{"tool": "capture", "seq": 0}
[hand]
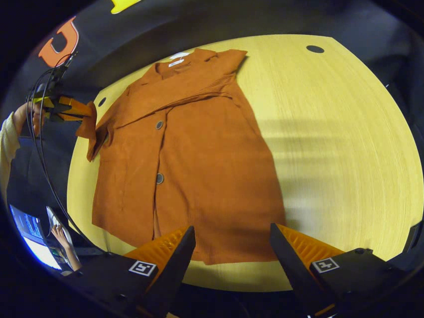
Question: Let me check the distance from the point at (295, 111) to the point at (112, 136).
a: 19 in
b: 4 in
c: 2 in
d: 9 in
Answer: a

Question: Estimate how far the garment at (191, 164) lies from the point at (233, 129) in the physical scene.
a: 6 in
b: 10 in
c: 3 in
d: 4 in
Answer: d

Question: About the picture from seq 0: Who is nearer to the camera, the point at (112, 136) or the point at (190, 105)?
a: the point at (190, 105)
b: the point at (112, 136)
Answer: a

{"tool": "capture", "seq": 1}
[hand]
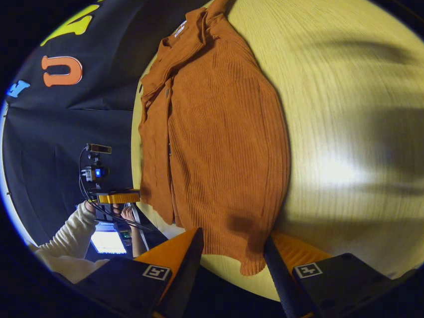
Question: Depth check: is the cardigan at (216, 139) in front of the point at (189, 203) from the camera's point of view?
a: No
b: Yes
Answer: b

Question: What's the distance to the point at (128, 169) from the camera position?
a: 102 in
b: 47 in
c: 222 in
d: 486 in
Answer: b

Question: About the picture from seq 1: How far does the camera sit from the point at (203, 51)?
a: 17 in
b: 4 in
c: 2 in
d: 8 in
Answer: d

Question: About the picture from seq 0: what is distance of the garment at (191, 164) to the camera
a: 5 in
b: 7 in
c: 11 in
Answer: c

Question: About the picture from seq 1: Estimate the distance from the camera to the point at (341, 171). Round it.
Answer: 3 in

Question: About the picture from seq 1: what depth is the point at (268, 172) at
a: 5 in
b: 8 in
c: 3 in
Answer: a

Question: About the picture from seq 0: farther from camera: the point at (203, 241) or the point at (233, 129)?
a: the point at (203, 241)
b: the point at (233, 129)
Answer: b

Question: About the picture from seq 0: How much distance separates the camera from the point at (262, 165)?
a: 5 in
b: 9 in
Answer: b

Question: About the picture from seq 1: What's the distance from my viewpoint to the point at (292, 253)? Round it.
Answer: 3 in

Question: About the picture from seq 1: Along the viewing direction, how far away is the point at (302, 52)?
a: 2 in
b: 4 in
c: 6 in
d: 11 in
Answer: b

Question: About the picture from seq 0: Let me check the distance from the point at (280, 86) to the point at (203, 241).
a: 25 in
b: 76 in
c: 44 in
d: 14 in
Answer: d

